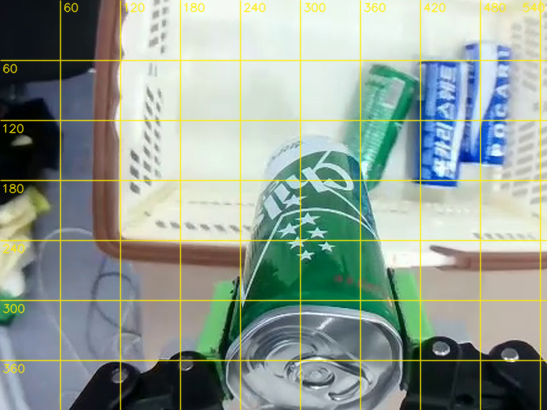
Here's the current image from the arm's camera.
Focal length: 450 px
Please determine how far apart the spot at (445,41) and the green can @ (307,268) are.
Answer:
16.4 inches
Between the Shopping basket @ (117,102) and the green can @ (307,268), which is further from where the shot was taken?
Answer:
the Shopping basket
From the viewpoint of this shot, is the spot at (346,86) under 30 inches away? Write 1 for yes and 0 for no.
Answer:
1
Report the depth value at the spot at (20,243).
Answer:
49.2 inches
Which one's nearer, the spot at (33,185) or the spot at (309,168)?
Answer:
the spot at (309,168)
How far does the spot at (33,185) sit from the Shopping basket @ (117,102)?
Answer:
52.0 inches
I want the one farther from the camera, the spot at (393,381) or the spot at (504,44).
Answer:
the spot at (504,44)
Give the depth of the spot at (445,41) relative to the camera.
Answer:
17.5 inches
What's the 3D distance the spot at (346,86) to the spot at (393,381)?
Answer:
15.0 inches
